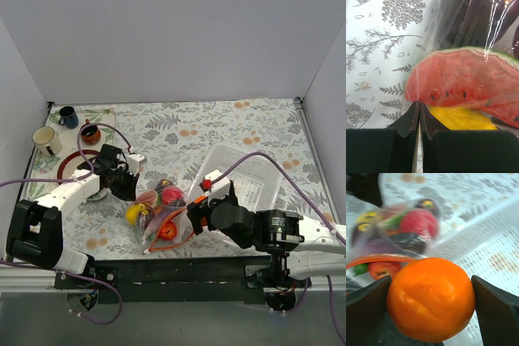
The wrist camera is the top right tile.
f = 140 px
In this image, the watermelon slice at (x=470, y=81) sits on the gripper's right.
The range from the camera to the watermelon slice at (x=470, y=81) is 5 inches.
